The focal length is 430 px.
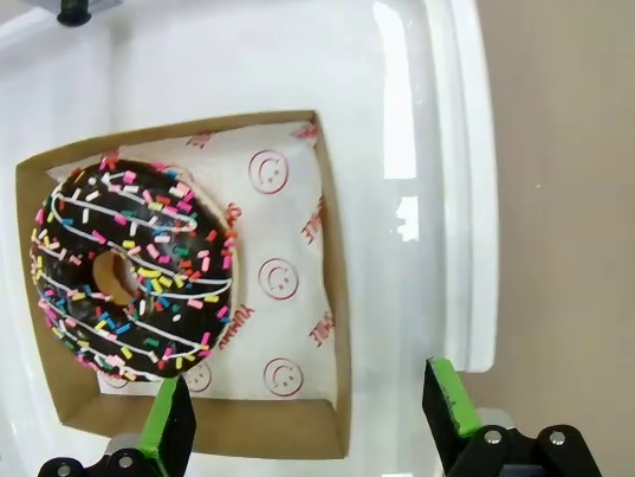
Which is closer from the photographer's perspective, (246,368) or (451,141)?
(451,141)

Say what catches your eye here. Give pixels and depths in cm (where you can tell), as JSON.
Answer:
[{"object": "white tray", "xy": [271, 52], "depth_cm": 16.9}, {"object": "sprinkled chocolate donut", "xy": [131, 270]}, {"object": "cardboard box", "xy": [334, 297], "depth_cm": 16.1}, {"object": "paper", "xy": [271, 278], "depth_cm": 17.9}]

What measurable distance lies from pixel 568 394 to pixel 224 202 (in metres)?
0.182

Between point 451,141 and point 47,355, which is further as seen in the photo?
point 47,355

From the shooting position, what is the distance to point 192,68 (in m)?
0.174

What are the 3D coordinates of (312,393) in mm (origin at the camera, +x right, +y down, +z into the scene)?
(-2, 69, 182)

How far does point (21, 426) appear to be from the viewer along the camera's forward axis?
0.715 ft

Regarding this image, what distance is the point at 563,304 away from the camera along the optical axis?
167 millimetres

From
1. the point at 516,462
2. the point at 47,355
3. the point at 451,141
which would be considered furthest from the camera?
the point at 47,355

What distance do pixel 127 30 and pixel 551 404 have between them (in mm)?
270

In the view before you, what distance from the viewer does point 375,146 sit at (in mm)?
167

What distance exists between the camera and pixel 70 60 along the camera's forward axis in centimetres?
18.3

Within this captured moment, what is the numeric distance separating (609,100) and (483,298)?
4.37 inches

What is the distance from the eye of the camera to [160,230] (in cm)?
14.2

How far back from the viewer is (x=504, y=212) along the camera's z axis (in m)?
0.167

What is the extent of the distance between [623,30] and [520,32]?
59 millimetres

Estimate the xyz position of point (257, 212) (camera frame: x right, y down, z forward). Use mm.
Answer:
(-25, -11, 175)

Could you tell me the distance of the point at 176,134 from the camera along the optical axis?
0.152 meters
